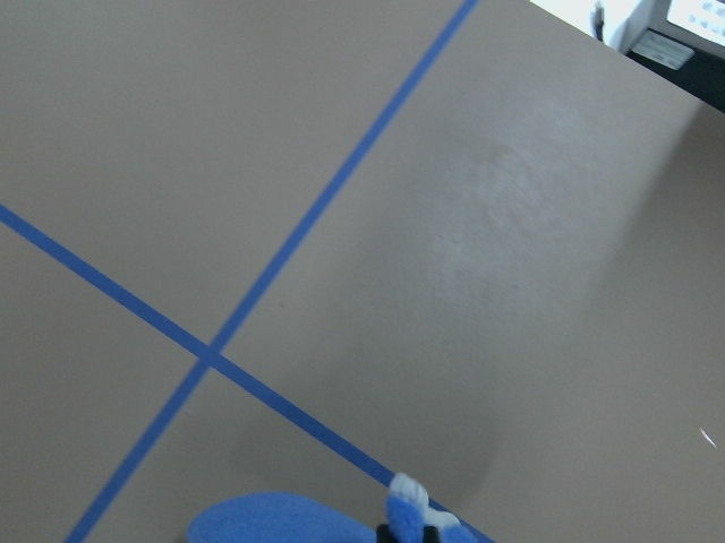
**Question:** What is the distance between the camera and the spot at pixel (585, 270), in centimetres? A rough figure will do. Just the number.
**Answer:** 40

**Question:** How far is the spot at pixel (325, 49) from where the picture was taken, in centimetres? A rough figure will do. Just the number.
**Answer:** 44

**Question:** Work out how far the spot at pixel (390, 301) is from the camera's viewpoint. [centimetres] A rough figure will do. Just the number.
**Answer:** 38

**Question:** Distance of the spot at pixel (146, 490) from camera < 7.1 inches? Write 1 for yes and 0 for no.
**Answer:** 0

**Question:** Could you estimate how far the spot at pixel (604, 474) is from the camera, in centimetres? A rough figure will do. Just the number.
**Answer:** 36

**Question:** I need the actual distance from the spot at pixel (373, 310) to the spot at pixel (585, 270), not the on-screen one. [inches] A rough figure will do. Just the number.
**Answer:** 7

